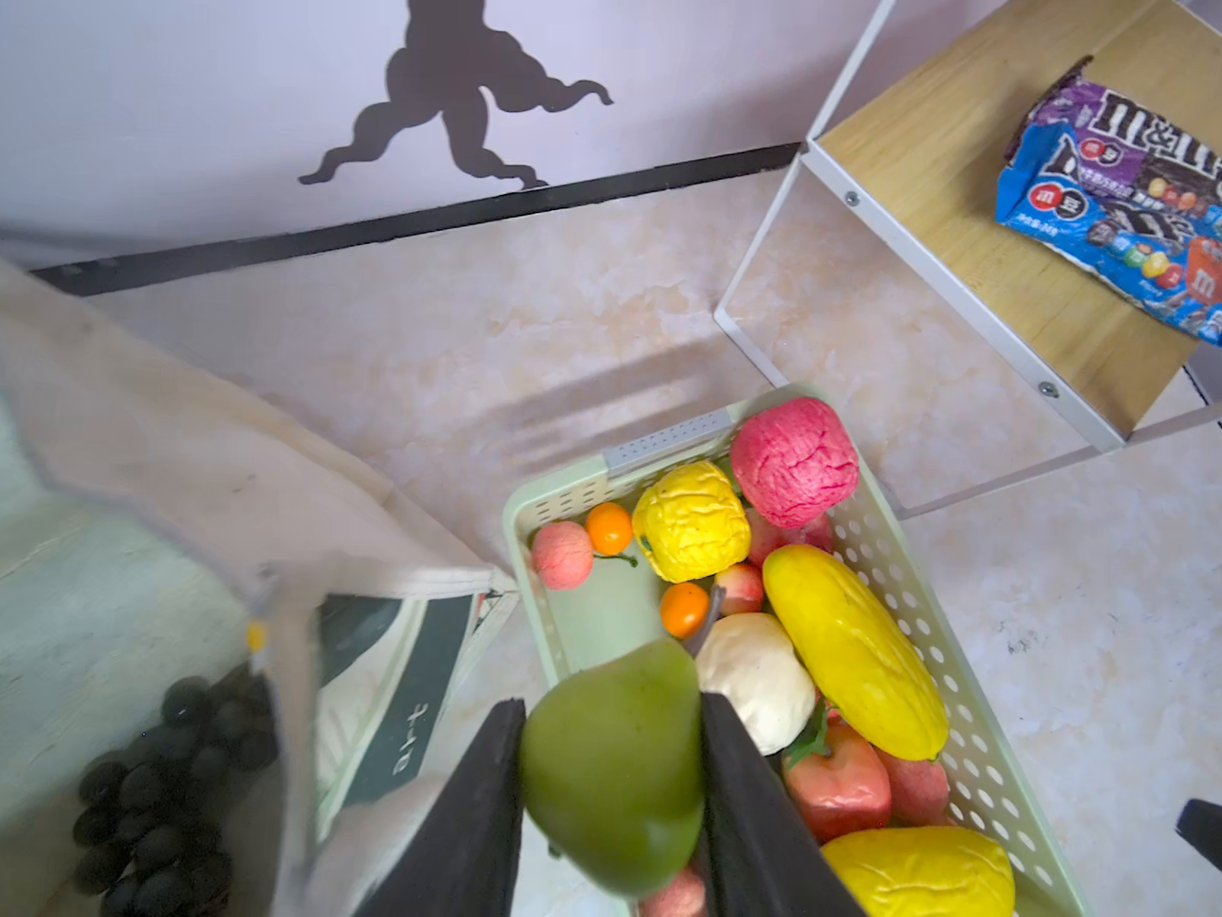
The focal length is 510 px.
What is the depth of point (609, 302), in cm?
41.7
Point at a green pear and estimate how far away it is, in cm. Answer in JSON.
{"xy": [609, 737], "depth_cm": 7.9}
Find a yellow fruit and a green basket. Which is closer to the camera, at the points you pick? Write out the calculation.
Yellow fruit: pixel (859, 657), depth ≈ 26.6 cm
Green basket: pixel (594, 622), depth ≈ 33.9 cm
Depths: 26.6 < 33.9
Closer: yellow fruit
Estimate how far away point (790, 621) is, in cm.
28.6
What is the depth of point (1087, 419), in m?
0.237
